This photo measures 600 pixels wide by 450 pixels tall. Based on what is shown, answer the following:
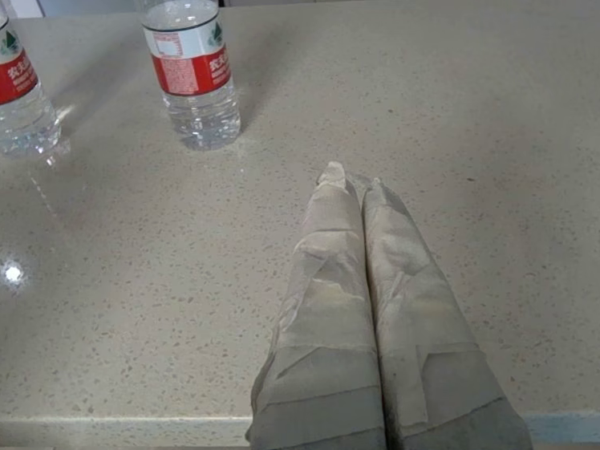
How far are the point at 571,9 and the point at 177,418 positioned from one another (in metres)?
0.658

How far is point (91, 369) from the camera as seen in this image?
1.065 ft

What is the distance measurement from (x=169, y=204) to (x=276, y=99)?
0.175m

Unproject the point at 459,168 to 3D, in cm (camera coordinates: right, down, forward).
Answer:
(13.5, -4.7, 43.5)

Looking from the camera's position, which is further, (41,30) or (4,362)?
(41,30)

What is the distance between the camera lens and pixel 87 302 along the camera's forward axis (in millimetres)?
364

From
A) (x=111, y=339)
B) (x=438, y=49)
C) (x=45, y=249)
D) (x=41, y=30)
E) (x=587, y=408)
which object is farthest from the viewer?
(x=41, y=30)

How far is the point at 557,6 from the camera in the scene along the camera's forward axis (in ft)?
2.126

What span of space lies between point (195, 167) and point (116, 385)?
0.697ft

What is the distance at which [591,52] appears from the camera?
1.830 ft

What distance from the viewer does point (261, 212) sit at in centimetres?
41.6

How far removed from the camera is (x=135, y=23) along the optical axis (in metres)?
0.701

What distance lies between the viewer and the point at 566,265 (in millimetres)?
354

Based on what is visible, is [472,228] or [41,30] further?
[41,30]

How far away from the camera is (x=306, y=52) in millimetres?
609

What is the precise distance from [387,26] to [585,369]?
478 mm

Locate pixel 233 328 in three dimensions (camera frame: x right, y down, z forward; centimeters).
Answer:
(-4.3, 6.8, 33.8)

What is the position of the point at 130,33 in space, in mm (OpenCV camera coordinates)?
(-220, -248, 682)

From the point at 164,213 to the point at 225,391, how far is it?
0.172m

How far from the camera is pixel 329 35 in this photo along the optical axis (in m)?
0.636

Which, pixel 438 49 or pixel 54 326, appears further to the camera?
pixel 438 49

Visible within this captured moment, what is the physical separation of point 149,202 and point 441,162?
249 mm

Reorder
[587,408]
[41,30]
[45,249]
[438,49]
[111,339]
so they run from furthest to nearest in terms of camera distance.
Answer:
[41,30], [438,49], [45,249], [111,339], [587,408]
